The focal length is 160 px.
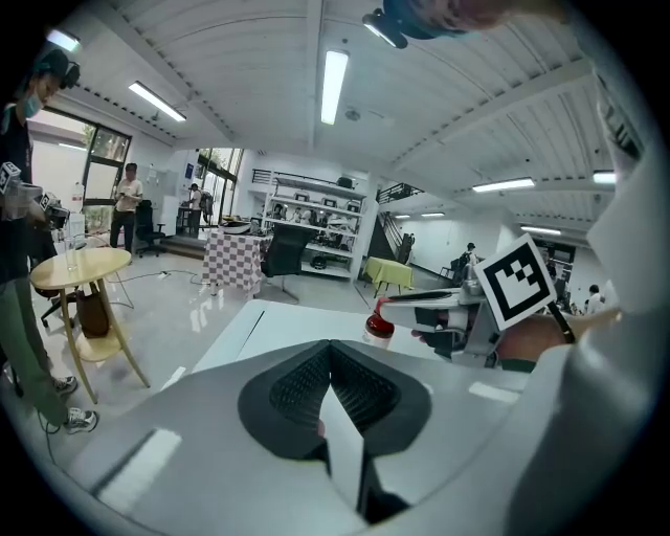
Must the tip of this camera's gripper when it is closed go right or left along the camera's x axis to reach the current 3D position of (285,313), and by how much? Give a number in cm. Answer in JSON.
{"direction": "left", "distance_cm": 11.3}

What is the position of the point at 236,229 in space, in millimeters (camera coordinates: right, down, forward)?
(-1078, -405, 1610)

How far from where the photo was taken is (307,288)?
2.57 m

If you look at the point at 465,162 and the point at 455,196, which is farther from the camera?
the point at 455,196

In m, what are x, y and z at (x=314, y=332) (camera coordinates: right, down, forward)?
(-0.035, 0.136, 0.306)

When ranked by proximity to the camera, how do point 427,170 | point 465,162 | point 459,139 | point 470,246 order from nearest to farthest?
point 459,139 < point 465,162 < point 427,170 < point 470,246

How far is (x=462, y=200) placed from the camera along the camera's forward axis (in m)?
3.40

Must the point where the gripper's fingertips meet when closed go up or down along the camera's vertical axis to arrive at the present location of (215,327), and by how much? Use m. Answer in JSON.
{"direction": "down", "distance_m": 0.530}

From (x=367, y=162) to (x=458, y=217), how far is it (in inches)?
133.05

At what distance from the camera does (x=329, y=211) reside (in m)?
3.15

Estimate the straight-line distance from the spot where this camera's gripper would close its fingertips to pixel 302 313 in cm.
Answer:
27.0

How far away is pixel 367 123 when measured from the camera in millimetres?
2003

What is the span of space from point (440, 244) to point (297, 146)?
5089mm

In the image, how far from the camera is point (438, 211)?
455.8cm

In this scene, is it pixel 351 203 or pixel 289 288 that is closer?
pixel 289 288

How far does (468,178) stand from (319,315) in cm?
425.5

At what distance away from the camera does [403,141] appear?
2.25 meters

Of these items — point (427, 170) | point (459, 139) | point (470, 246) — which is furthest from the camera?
point (470, 246)

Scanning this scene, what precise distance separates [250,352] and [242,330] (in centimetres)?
5.6

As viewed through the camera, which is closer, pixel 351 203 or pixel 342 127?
pixel 342 127

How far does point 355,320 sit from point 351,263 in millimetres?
3229

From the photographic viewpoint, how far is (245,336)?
240mm

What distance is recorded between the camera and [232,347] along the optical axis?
8.25 inches

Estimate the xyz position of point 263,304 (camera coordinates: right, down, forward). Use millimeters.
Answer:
(-162, 91, 352)

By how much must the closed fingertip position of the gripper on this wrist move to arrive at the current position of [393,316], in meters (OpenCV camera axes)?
(0.067, 0.009, 0.070)

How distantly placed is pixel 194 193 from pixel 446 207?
298.53 inches

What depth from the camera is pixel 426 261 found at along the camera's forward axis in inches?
202.83
